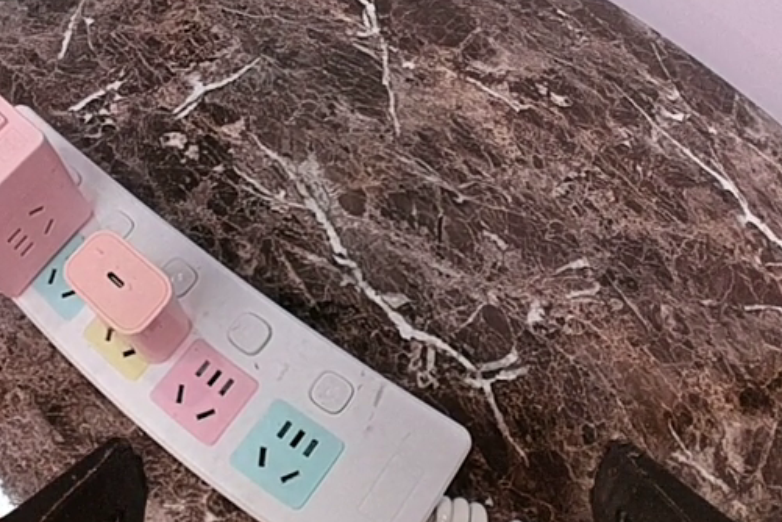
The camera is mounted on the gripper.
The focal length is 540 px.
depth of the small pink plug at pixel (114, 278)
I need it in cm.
roughly 17.7 cm
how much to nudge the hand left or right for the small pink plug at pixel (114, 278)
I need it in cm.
left by 9.2 cm
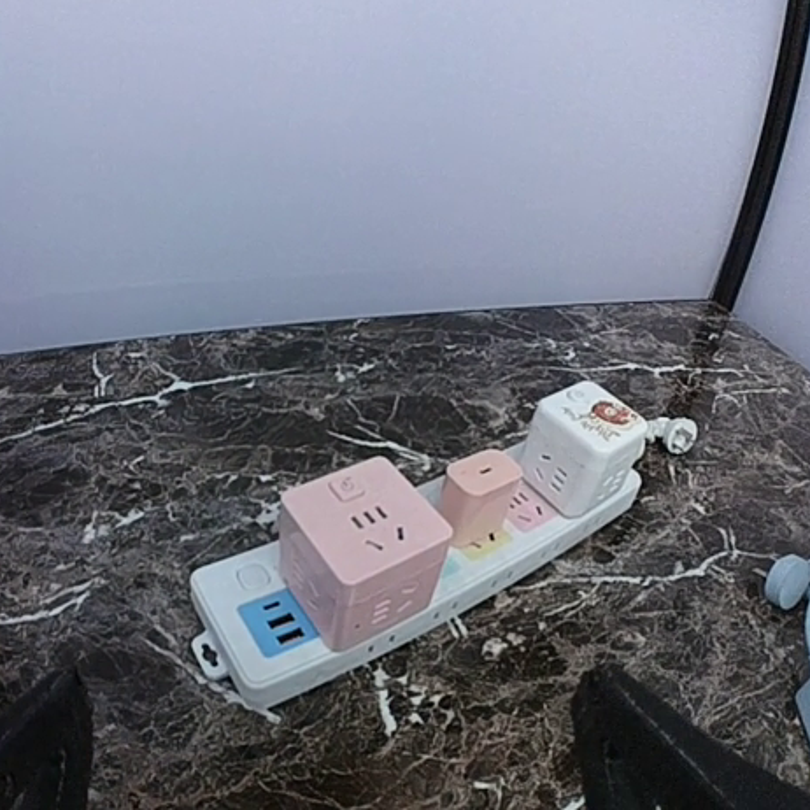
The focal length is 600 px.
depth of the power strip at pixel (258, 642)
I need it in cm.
roughly 26.8 cm
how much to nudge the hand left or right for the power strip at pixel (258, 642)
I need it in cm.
left by 3.6 cm
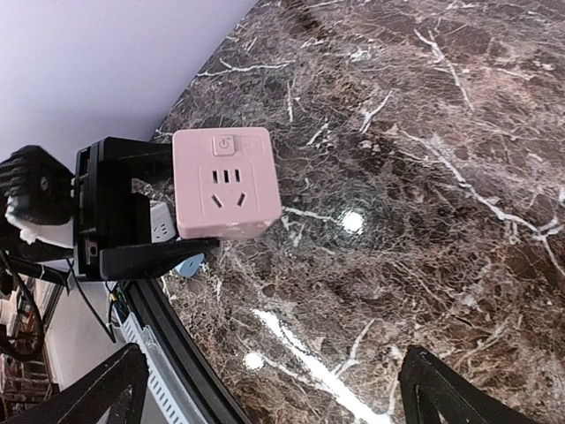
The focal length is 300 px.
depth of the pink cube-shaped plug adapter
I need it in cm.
roughly 16.6 cm
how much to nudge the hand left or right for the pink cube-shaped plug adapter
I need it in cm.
left by 2.7 cm
